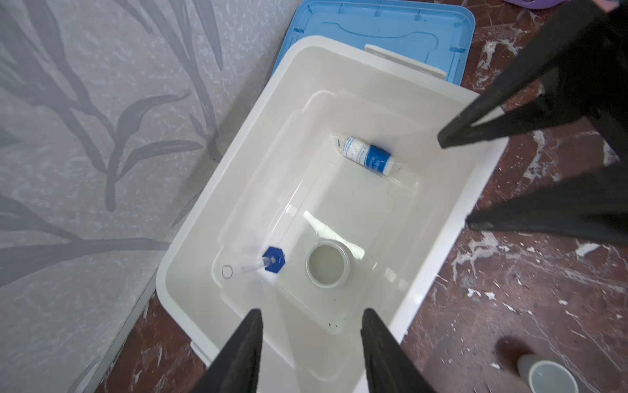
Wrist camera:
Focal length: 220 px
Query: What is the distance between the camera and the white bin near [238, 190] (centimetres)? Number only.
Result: 27.9
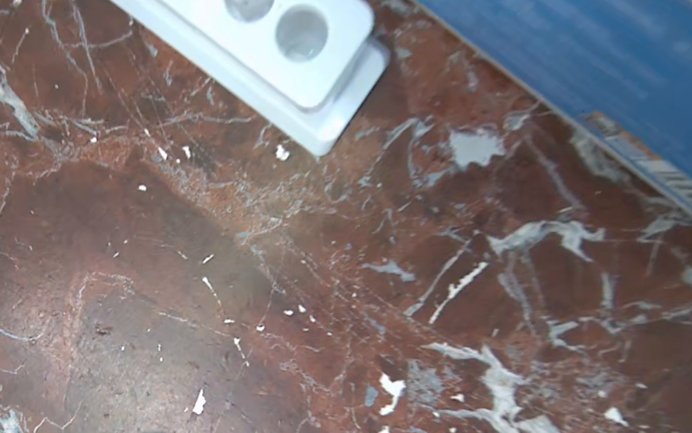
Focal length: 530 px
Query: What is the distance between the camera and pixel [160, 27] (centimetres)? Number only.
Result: 22.6
